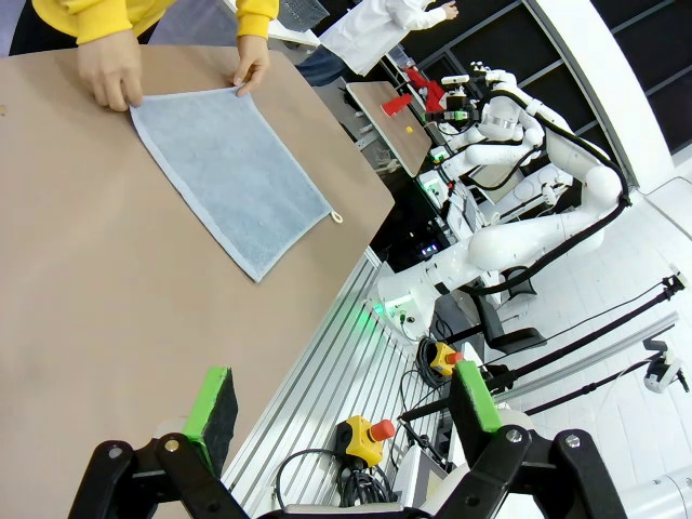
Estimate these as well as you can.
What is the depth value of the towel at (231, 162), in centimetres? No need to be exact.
62 cm
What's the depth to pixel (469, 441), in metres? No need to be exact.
0.11 m
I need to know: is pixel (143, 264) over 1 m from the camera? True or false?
False
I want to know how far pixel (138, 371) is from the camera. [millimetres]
344 mm
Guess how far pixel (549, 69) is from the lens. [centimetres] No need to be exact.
345 cm
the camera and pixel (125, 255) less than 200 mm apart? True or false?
False
